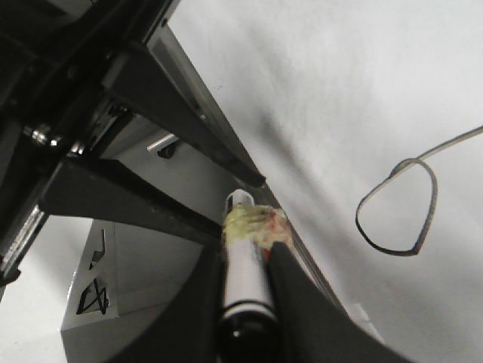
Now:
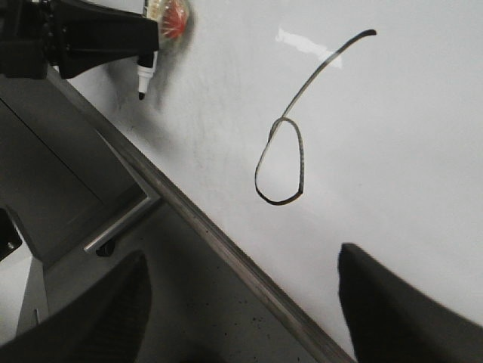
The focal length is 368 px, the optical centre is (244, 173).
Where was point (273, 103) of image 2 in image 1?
[410, 136]
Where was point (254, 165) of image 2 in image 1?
[360, 195]
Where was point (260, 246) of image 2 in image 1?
[344, 280]
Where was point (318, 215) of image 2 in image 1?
[430, 288]
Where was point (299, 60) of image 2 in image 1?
[468, 98]
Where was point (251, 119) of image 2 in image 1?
[372, 143]
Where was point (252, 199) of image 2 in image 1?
[347, 228]
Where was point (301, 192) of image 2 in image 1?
[415, 253]
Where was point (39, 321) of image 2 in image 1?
[105, 240]
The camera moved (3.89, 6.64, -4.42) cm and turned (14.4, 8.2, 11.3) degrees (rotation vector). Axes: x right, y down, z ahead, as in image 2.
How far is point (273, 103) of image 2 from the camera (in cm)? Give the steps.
In image 1: (410, 136)
Lens distortion: small
Corrected for the turn = (410, 136) rotated by (-14.4, -8.2, -11.3) degrees = (349, 203)
Parallax in y = 203 - 103 = 100 px
Pixels from centre = 203 - 173 = 30 px
Depth = (focal length × move down - pixels from centre × move ahead) / parallax = (368 × 6.64 - 30 × (-4.42)) / 100 = (2443.52 - (-132.6)) / 100 = 2576.12 / 100 = 25.8 cm
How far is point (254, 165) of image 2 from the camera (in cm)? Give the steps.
In image 1: (360, 195)
Lens distortion: small
Corrected for the turn = (360, 195) rotated by (-14.4, -8.2, -11.3) degrees = (319, 270)
Parallax in y = 270 - 165 = 105 px
Pixels from centre = 270 - 173 = 97 px
Depth = (focal length × move down - pixels from centre × move ahead) / parallax = (368 × 6.64 - 97 × (-4.42)) / 105 = (2443.52 - (-428.74)) / 105 = 2872.26 / 105 = 27.4 cm
